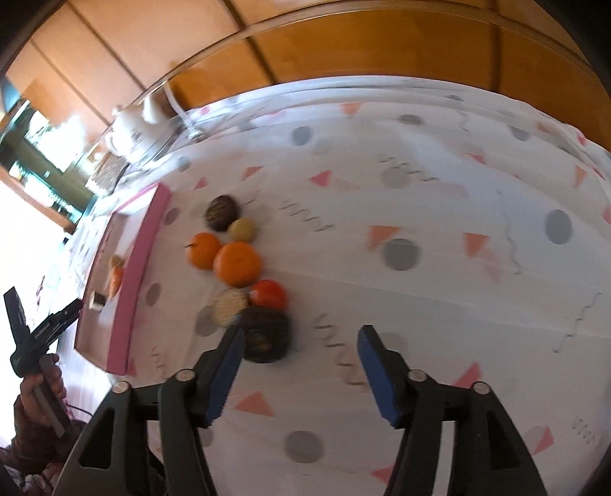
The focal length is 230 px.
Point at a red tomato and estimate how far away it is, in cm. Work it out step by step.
Pixel: (268, 293)
Opposite edges: (250, 289), (287, 297)
Size in pixels = √((287 - 250)² + (297 - 289)²) = 38 px
True size ≈ 2.9 cm
Distance = focal length · true size / size in pixels = 230 · 2.9 / 38 = 17.6 cm
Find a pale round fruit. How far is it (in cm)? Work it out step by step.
Pixel: (243, 229)
Opposite edges: (228, 228), (255, 231)
Size in pixels = √((255 - 228)² + (231 - 228)²) = 27 px
True size ≈ 2.7 cm
Distance = focal length · true size / size in pixels = 230 · 2.7 / 27 = 23.0 cm
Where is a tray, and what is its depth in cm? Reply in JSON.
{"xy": [115, 331], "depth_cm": 21.5}
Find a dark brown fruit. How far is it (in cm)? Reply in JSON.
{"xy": [223, 210], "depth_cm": 23.9}
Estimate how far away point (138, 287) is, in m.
0.264
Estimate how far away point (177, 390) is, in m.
0.064
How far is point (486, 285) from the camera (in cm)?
14.0
